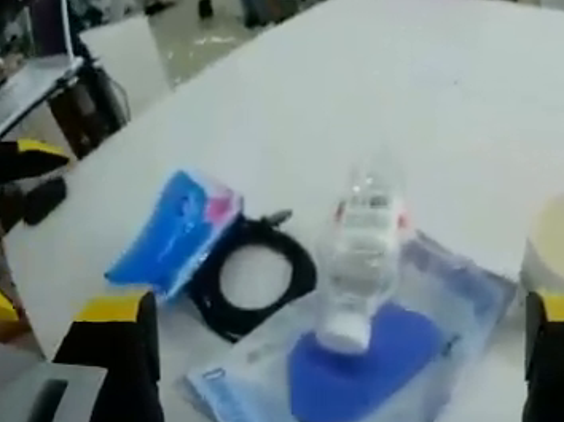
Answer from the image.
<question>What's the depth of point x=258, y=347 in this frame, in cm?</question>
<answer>Roughly 22.8 centimetres.</answer>
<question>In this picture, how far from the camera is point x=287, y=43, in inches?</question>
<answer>Point x=287, y=43 sits about 26.5 inches away.</answer>
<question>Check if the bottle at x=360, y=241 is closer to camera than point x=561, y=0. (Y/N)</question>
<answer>Y</answer>
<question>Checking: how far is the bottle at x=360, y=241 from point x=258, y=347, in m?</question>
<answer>They're about 0.105 metres apart.</answer>
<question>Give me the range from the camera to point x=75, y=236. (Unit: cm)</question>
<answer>It's roughly 39.0 centimetres from the lens.</answer>
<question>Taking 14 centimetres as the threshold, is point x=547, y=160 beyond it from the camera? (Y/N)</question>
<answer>Y</answer>
